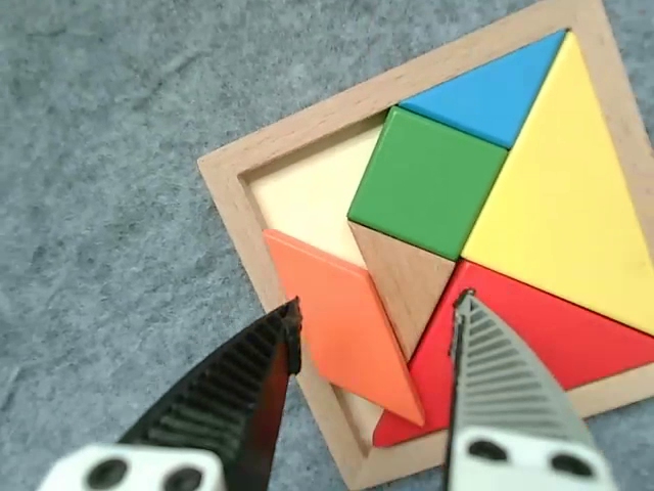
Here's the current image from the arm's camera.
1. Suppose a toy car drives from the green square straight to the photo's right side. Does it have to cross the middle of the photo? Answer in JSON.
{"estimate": "no"}
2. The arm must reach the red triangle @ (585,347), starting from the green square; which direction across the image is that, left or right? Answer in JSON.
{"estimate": "right"}
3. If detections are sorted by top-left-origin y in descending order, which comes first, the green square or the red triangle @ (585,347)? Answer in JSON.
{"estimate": "the red triangle"}
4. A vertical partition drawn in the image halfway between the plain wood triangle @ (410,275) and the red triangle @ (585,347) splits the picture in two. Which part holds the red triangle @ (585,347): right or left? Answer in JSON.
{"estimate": "right"}
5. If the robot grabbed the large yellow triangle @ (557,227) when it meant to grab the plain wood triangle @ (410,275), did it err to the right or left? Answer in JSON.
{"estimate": "right"}
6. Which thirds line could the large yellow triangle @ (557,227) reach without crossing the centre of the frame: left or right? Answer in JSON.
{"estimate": "right"}
